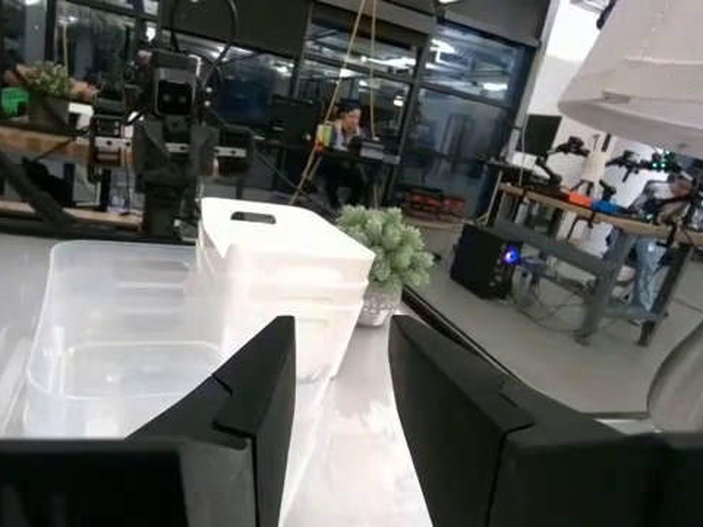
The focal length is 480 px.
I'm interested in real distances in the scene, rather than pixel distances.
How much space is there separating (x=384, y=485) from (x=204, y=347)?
181 millimetres

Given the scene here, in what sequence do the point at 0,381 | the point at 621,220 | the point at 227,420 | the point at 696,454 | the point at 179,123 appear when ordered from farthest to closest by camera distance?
the point at 621,220
the point at 179,123
the point at 0,381
the point at 227,420
the point at 696,454

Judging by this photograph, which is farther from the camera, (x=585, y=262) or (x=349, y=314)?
(x=585, y=262)

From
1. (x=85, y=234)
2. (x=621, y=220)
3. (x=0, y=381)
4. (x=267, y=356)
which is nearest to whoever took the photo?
(x=267, y=356)

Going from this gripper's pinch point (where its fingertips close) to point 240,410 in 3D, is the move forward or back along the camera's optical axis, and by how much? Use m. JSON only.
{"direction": "back", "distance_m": 0.045}

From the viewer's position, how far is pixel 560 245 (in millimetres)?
3511

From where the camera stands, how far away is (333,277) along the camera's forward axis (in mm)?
424

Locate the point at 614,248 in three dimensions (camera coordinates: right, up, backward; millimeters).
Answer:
(1721, 101, -3301)

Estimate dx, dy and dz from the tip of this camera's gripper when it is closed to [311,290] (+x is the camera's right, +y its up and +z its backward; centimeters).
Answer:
(-3.7, -0.5, -31.2)

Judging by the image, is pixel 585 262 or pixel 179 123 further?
pixel 585 262

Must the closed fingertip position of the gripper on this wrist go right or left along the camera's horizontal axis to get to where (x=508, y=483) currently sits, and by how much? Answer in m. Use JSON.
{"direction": "right", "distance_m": 0.018}

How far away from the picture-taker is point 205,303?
38.8 cm

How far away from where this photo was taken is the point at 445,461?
7.8 centimetres

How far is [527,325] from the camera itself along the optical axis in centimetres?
333.7

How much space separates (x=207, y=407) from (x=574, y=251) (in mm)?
3701

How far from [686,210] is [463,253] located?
1411mm

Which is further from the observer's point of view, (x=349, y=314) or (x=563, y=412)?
(x=349, y=314)

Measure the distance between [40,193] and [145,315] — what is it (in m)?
0.450

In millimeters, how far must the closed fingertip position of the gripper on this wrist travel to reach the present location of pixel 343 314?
338

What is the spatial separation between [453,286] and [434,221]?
51.09 inches

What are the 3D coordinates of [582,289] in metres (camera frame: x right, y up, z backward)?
(1.670, -0.187, -3.638)

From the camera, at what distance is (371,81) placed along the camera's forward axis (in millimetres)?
4009

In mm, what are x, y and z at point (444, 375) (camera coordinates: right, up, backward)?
(14, -18, -77)

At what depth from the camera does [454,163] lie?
4.856 m

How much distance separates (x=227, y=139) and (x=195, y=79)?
7.6 centimetres

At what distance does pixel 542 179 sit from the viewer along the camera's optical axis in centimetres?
357.4

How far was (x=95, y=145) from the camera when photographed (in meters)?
0.536
